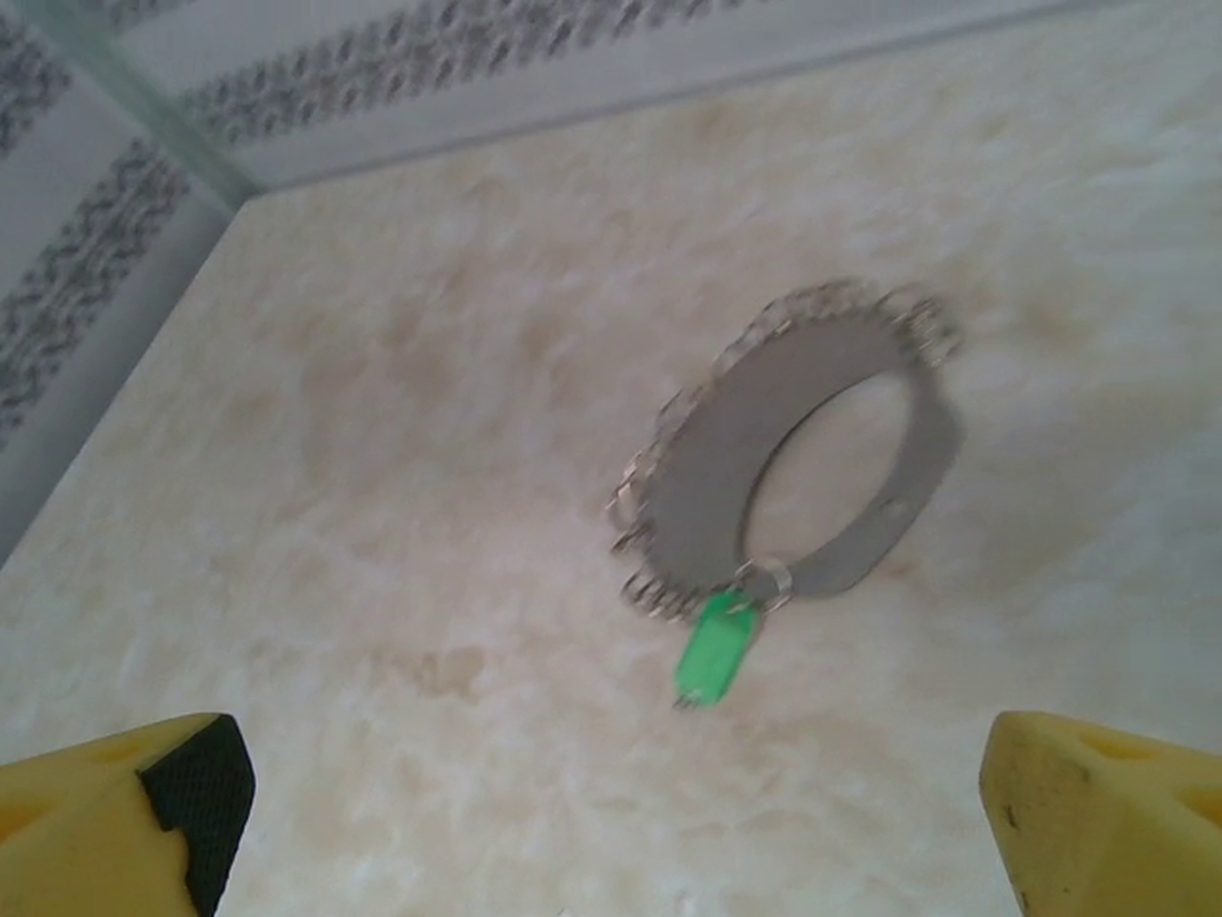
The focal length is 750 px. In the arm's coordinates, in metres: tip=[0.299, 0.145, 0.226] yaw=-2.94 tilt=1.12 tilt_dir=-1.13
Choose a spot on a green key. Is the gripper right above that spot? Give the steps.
Green key: pixel (716, 652)
Spot straight below the gripper: (884, 900)
Error right in the picture ≈ -0.048 m
Error up in the picture ≈ 0.093 m
Picture right, in the arm's axes = (cos(yaw), sin(yaw)) = (cos(-2.94), sin(-2.94)) = (-0.980, -0.200)
Picture up, in the arm's axes = (-sin(yaw), cos(yaw)) = (0.200, -0.980)
Move = error right × picture right + error up × picture up = -0.048 × (-0.980, -0.200) + 0.093 × (0.200, -0.980) = (0.066, -0.082) m
Goal = tip + move = (0.299, 0.145) + (0.066, -0.082) = (0.365, 0.063) m
Distance to move = √(0.066² + (-0.082)²) = 0.105 m
Lined up (within 0.02 m)? 0.105 ≥ 0.02, so no
